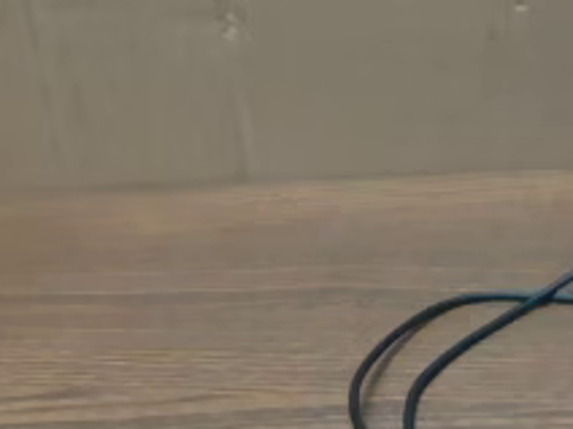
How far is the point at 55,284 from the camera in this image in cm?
55.0

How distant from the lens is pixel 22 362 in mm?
471

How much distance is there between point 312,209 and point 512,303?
0.176 m

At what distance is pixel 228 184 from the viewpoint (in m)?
0.666

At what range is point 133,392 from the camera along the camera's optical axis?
17.20 inches

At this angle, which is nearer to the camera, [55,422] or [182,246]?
[55,422]

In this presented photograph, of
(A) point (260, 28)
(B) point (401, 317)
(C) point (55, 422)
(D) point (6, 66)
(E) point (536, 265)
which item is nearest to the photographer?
(C) point (55, 422)

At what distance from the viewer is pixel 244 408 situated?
0.414 m

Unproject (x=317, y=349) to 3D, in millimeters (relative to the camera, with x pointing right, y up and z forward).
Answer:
(15, -69, 453)

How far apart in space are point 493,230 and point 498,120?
0.099 meters

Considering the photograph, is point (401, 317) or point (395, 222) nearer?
point (401, 317)

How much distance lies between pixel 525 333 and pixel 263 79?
275 mm

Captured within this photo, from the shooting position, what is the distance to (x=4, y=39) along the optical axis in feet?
2.139

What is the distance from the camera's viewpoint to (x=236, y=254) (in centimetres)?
55.8

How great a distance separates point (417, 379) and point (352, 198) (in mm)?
213

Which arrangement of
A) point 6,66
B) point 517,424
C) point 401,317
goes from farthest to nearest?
point 6,66 → point 401,317 → point 517,424

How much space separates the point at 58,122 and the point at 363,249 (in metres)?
0.275

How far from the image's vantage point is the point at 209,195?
64.9 cm

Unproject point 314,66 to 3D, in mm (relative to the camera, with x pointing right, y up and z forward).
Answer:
(18, 104, 619)

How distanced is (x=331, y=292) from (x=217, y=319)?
6.6 cm

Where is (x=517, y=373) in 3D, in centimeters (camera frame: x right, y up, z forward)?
(10.6, -7.4, 41.8)

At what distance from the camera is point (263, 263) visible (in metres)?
0.546
